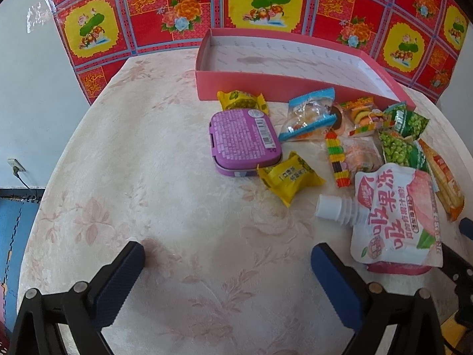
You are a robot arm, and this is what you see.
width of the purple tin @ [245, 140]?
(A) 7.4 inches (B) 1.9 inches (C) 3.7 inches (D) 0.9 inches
(B)
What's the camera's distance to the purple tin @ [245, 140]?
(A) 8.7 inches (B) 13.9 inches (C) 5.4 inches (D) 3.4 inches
(C)
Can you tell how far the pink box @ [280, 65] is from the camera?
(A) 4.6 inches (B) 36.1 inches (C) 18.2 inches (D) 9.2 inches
(D)
